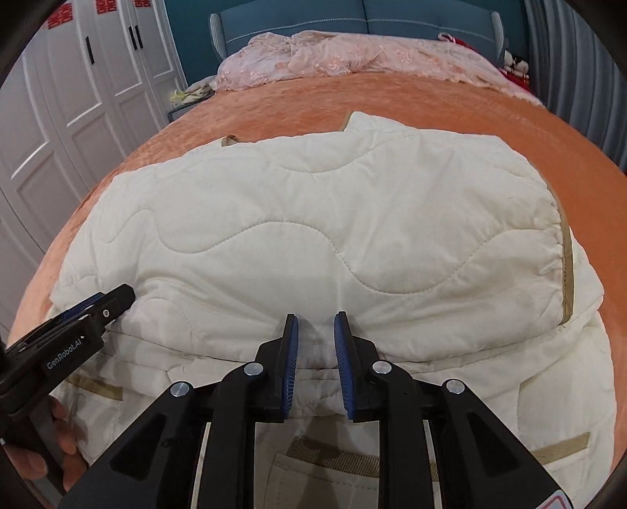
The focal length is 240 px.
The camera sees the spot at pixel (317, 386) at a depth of 101 millimetres.
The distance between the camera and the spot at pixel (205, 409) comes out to 61 millimetres.
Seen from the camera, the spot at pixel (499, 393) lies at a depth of 76 millimetres.
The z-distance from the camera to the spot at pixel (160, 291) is 133 millimetres.
